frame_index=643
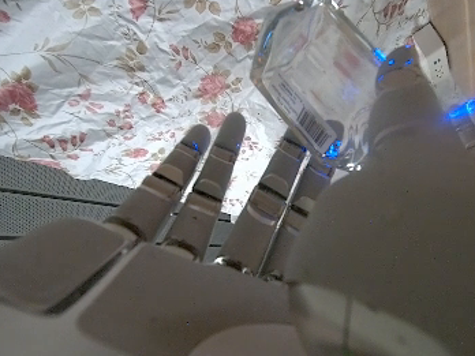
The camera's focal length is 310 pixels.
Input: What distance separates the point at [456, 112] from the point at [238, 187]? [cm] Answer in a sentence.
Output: The real-world distance between the point at [456, 112] and the point at [238, 187] is approximately 69.4 cm.
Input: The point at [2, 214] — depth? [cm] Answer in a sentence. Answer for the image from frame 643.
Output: The point at [2, 214] appears at a camera distance of 128.6 cm.
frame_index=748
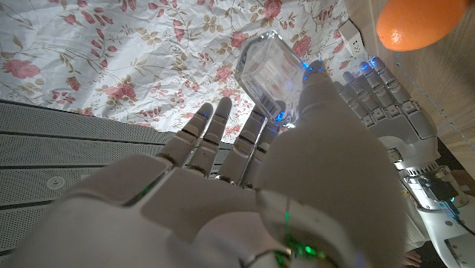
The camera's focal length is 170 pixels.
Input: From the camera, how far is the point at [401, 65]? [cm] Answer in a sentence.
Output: The point at [401, 65] is at a depth of 46.3 cm.
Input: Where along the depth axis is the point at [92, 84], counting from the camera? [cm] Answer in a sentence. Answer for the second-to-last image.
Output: Along the camera's viewing axis, the point at [92, 84] is 58.0 cm out.
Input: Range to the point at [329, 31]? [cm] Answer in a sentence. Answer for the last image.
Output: Measured from the camera, the point at [329, 31] is 64.9 cm away.
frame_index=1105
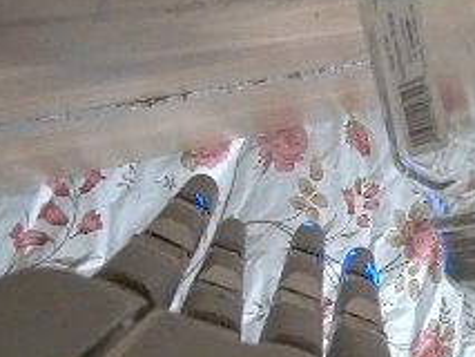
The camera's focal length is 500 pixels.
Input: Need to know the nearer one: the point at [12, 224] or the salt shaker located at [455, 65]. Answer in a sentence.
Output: The point at [12, 224] and the salt shaker located at [455, 65] differ in depth, and the closer of them is the salt shaker located at [455, 65].
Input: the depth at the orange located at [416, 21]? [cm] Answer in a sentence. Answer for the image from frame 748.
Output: The distance from the camera to the orange located at [416, 21] comes out to 18.9 cm.
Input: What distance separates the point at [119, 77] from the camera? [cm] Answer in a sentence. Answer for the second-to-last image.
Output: The point at [119, 77] lies at roughly 53.7 cm from the camera.
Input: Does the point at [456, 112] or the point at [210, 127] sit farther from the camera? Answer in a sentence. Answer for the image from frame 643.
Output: Between the point at [456, 112] and the point at [210, 127], the more distant from the lens is the point at [210, 127].
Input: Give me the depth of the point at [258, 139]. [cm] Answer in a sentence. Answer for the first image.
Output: The range from the camera to the point at [258, 139] is 78.9 cm.
